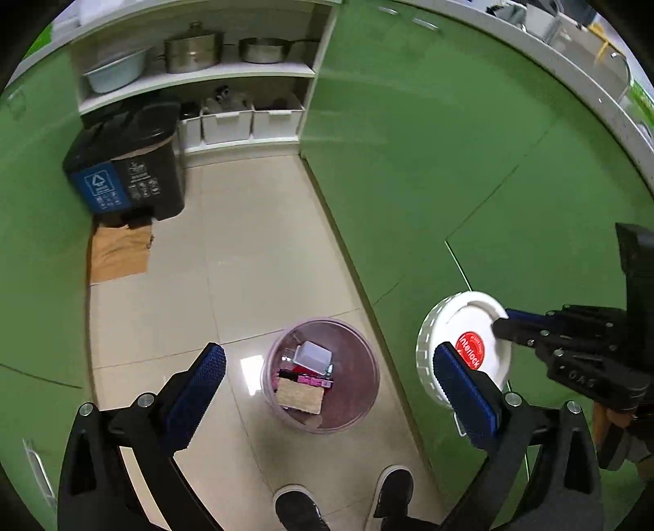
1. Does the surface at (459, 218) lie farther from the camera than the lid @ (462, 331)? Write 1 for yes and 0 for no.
1
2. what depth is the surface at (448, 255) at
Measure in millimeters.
430 millimeters
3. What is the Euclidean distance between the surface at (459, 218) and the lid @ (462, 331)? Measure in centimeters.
28.7 centimeters
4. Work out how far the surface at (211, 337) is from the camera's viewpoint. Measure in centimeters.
63.6 centimeters
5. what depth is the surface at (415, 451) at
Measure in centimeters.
61.0 centimeters
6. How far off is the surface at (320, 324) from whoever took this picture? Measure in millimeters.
464 millimeters
